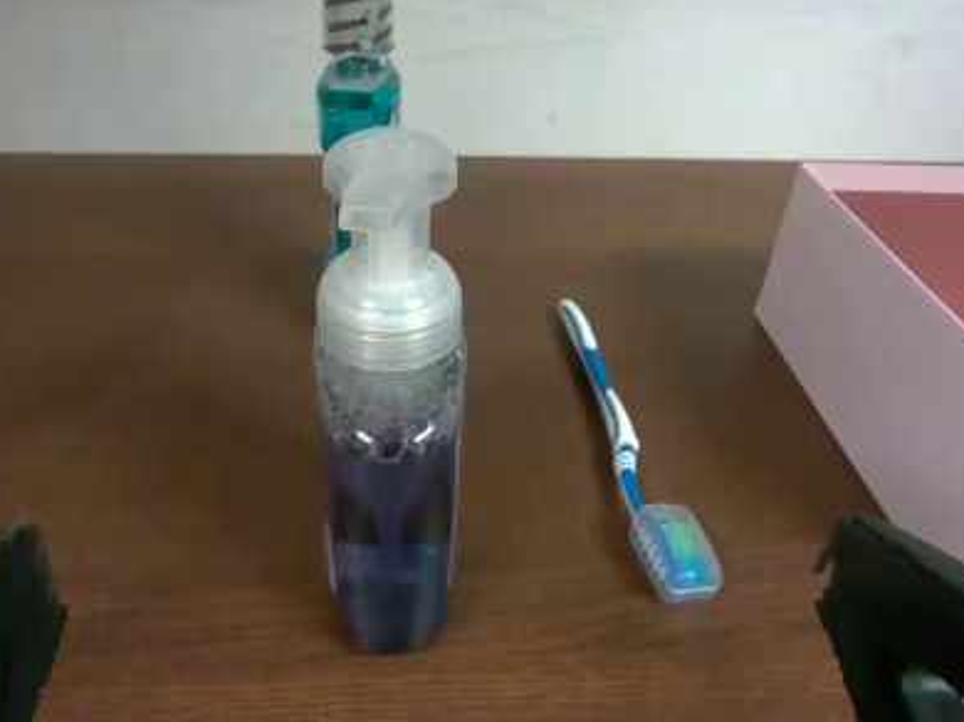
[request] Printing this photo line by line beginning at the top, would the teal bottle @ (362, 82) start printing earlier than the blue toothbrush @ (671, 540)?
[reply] yes
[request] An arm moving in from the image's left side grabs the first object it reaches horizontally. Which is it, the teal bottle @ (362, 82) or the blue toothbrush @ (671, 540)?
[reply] the teal bottle
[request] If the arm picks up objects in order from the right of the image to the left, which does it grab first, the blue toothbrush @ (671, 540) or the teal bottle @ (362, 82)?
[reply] the blue toothbrush
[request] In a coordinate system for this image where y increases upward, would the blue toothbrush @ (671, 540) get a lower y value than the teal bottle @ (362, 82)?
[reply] yes
